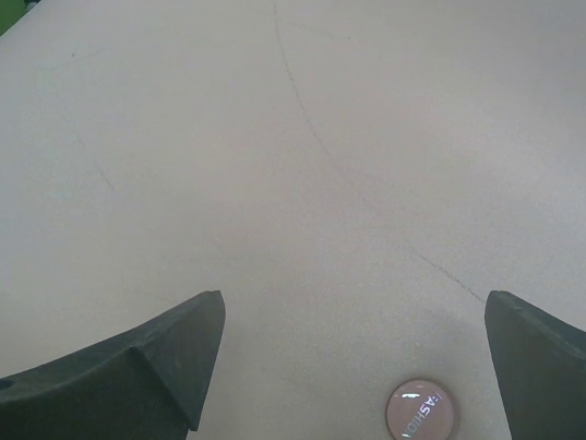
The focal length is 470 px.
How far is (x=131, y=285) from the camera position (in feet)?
0.65

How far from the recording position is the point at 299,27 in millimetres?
228

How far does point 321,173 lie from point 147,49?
0.10 metres

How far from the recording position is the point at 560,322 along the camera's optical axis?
0.336 ft

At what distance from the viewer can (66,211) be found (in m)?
0.21

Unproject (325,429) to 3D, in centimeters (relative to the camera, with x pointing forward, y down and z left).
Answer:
(17.2, 7.8, -1.2)

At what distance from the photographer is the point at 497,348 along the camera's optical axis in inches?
5.06

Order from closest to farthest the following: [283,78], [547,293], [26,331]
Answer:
[547,293]
[26,331]
[283,78]

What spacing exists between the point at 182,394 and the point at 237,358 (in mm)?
67

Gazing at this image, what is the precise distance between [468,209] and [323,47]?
10.1cm

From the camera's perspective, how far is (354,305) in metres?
0.18

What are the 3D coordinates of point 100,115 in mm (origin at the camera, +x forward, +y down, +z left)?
(225, -46, 84)

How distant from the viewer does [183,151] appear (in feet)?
0.70

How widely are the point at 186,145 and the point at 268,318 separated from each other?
0.276 feet

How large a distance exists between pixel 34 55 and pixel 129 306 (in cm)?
13.1

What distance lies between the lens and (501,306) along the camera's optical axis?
125 mm

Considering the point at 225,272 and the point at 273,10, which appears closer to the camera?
the point at 225,272

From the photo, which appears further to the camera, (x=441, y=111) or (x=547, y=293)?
(x=441, y=111)

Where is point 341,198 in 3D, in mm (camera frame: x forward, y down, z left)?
(199, -9, -21)

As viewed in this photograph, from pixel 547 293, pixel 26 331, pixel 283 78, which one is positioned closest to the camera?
pixel 547 293

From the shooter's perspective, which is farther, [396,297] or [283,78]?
[283,78]

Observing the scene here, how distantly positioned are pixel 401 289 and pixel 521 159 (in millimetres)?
78

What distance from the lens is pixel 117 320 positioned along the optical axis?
0.20 metres
